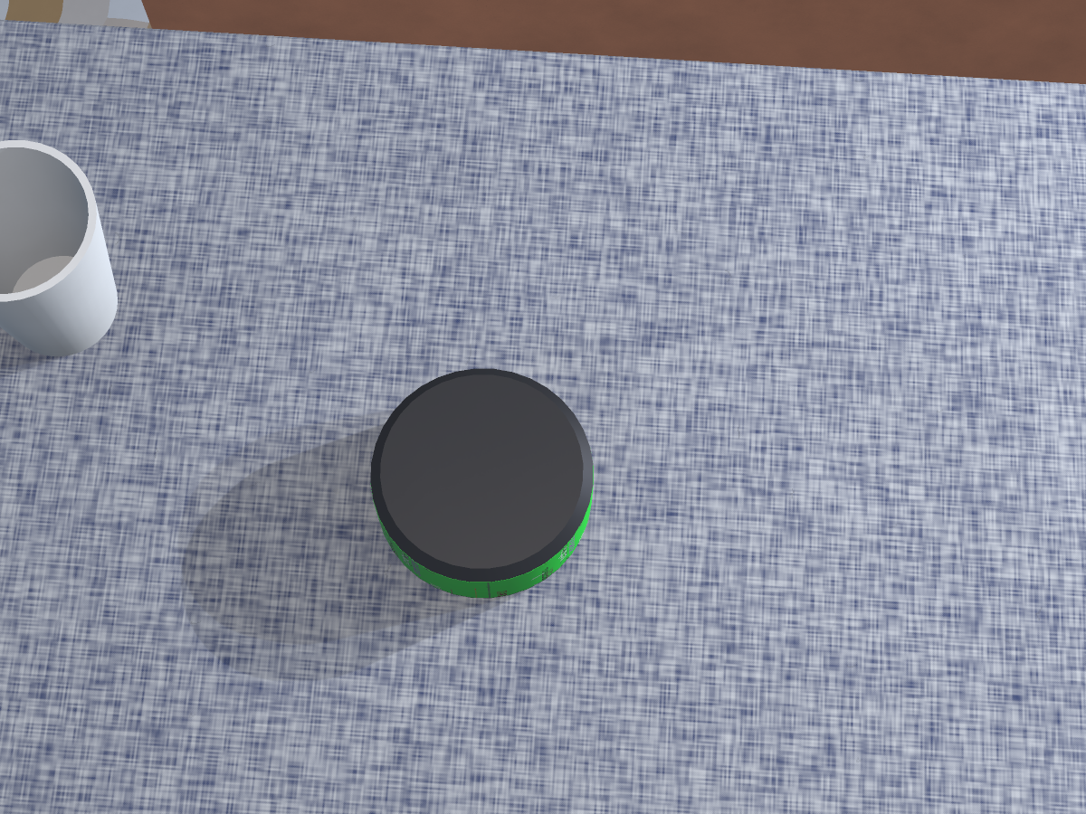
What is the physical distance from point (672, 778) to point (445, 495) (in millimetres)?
137

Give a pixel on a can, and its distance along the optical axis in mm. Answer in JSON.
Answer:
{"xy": [482, 482], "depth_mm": 707}

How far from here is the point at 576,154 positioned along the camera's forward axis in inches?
31.14

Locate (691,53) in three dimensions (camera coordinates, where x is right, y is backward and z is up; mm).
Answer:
(91, -1147, 217)

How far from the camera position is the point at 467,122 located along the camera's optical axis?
796mm

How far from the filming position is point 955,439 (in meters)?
0.750

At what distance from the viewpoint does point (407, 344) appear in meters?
0.763

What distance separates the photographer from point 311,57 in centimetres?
80.6

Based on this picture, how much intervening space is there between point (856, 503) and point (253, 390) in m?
0.246

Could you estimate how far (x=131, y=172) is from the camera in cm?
78.8

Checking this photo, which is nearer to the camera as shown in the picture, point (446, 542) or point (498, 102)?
point (446, 542)

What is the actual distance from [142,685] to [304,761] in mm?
70

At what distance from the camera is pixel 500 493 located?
706 millimetres

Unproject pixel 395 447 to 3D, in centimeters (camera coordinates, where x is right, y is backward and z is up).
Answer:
(-5.6, -71.2, -1.5)

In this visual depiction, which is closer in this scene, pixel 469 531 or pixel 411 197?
pixel 469 531

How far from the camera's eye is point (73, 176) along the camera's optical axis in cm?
70.0

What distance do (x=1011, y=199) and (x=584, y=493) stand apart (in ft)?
0.755
